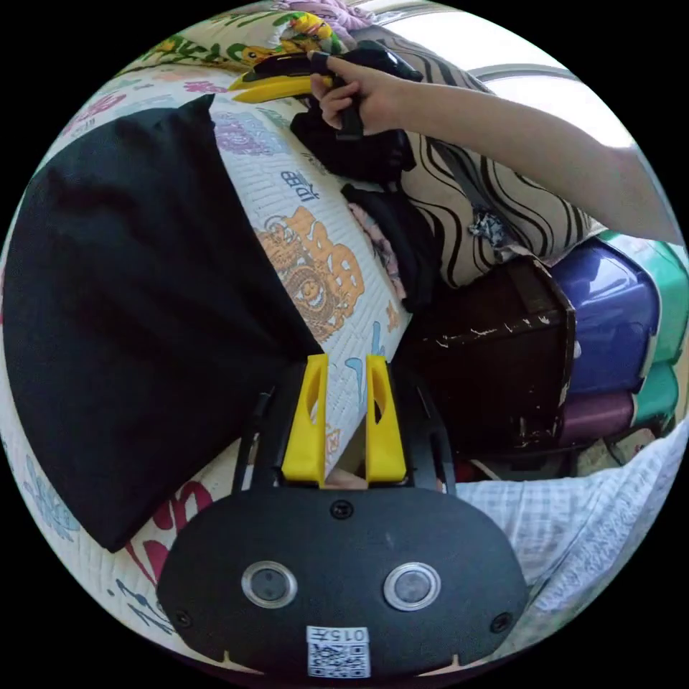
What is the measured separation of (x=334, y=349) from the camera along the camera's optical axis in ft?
0.849

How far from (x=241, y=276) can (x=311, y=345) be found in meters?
0.103

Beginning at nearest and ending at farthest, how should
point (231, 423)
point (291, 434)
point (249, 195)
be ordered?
point (291, 434)
point (231, 423)
point (249, 195)

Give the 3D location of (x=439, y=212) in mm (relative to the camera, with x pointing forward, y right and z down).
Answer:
(503, 289, -438)

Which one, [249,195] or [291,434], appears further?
[249,195]

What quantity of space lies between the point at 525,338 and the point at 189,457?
23.30 inches

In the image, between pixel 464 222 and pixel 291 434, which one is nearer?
pixel 291 434

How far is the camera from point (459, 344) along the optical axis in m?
0.460

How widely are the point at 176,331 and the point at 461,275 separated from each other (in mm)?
773

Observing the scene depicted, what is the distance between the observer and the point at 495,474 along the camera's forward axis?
0.620 metres

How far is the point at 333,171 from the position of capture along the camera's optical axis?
33.7 centimetres

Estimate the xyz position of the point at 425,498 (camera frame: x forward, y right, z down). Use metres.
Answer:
(0.047, 0.023, 0.042)

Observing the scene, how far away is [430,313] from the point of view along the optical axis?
22.30 inches

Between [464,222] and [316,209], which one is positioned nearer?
[316,209]

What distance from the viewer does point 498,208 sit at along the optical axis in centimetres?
44.5

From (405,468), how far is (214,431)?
0.155 metres

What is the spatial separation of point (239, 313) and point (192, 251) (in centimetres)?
7.9

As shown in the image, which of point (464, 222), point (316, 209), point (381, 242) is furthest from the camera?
point (464, 222)

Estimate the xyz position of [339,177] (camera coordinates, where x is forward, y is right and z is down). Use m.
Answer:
(0.354, -0.019, -0.396)

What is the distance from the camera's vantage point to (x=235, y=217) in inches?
6.71

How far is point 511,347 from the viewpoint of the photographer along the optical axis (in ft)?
1.251

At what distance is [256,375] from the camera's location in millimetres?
174

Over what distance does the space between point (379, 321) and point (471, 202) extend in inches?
22.30
